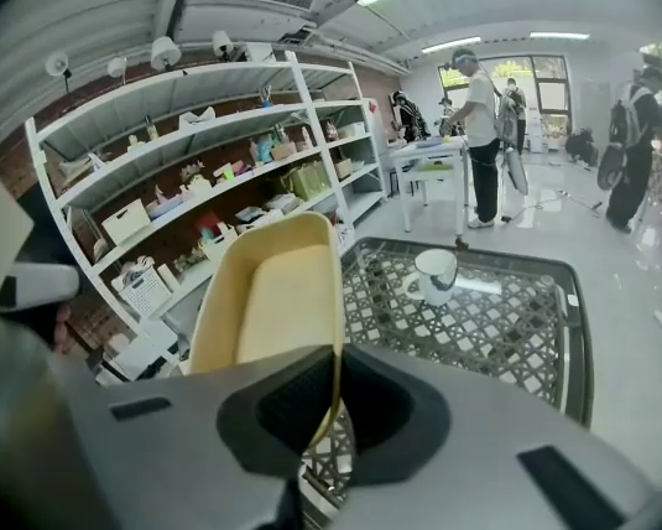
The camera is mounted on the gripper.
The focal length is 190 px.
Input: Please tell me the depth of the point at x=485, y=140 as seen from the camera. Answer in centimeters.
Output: roughly 100.1 centimeters
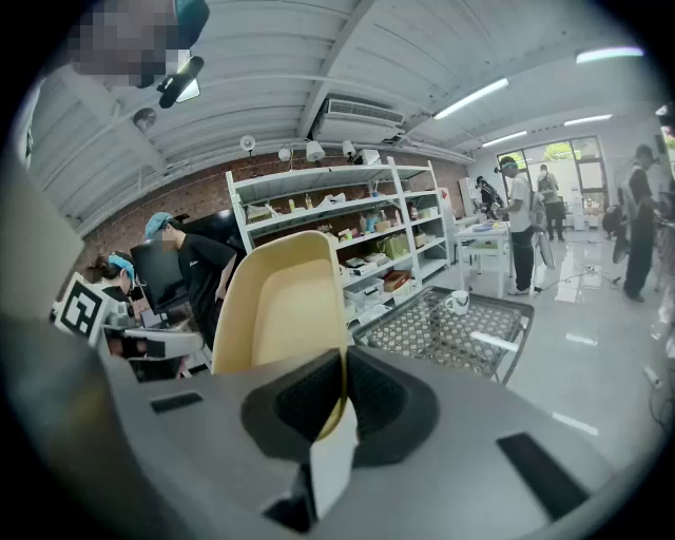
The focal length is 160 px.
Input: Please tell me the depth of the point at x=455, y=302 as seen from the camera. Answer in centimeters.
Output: roughly 60.7 centimeters
